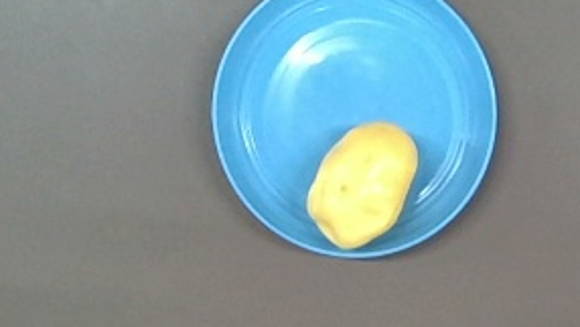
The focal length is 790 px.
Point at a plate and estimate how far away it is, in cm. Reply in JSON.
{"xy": [349, 45], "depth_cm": 56.1}
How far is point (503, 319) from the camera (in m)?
0.60
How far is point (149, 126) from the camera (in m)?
0.58
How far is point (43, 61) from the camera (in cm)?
56.9
